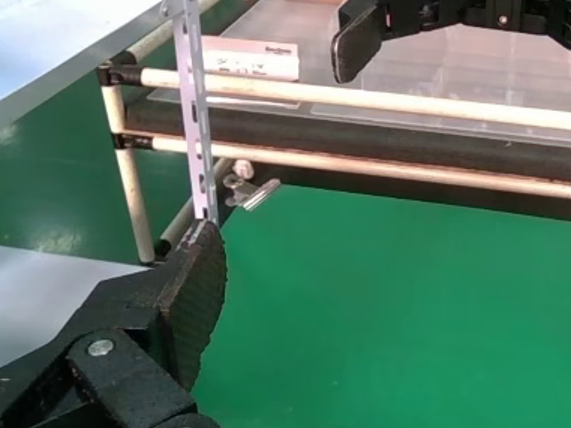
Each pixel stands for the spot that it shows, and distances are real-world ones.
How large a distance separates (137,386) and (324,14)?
147.3cm

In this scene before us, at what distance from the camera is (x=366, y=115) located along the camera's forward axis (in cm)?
105.9

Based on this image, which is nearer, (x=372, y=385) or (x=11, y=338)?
(x=372, y=385)

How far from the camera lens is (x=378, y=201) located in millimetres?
859

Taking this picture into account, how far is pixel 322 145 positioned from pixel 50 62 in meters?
0.561

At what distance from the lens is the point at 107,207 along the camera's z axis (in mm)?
2303

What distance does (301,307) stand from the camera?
69.6 cm

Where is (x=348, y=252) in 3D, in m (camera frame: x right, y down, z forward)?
(0.076, 0.045, 0.768)

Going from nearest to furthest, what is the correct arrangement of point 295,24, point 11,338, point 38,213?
point 11,338, point 295,24, point 38,213

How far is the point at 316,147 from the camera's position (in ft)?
3.447

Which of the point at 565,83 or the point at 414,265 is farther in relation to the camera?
the point at 565,83

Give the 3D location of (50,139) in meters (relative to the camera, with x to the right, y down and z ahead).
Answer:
(-0.891, -0.289, 2.720)

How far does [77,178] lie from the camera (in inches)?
97.26

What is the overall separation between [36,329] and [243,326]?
1.074 ft

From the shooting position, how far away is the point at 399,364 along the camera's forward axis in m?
0.620

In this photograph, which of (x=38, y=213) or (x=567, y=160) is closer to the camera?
(x=567, y=160)

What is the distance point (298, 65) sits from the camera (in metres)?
1.220

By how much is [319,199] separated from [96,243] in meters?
1.420

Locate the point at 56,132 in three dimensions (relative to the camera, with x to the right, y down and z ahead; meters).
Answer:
(-0.884, -0.324, 2.766)

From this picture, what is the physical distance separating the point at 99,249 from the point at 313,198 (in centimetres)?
139.0

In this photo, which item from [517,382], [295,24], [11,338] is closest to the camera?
[517,382]

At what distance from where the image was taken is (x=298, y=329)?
0.668 meters

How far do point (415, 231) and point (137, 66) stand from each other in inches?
23.36
